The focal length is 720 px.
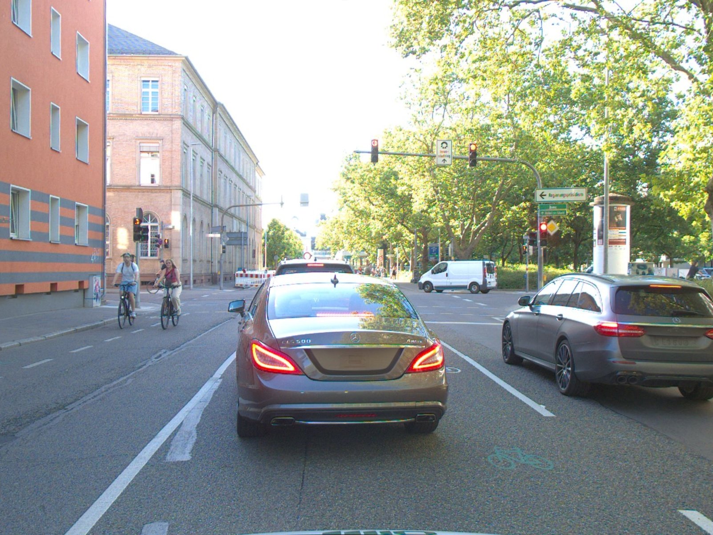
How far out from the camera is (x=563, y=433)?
22.5 ft

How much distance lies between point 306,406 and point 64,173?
19.7 m

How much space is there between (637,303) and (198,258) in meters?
44.1

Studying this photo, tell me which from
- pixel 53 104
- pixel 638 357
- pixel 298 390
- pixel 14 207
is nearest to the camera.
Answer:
pixel 298 390

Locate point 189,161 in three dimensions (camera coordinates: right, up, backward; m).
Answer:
(-10.90, 6.58, -46.58)

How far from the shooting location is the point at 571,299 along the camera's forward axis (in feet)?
31.6

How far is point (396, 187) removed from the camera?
65.7 metres

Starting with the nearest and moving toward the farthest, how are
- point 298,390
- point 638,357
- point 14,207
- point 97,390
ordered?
point 298,390 → point 638,357 → point 97,390 → point 14,207

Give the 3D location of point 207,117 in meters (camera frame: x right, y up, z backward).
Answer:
(-11.13, 10.66, -53.40)

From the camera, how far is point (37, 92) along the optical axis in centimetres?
2060

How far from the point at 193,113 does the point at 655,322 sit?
1721 inches

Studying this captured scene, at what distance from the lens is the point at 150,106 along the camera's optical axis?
144 feet

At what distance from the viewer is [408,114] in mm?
47243

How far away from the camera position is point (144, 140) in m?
43.8

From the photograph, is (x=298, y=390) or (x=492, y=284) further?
(x=492, y=284)

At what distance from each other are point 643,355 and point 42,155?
1849 centimetres

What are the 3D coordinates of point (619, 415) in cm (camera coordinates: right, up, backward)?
(282, -151, -778)

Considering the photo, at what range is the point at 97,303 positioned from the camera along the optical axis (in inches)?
1015

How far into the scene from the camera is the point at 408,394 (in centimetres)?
571

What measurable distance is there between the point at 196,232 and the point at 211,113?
10552 mm

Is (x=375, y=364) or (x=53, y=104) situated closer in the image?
(x=375, y=364)

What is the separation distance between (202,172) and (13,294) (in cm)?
3409
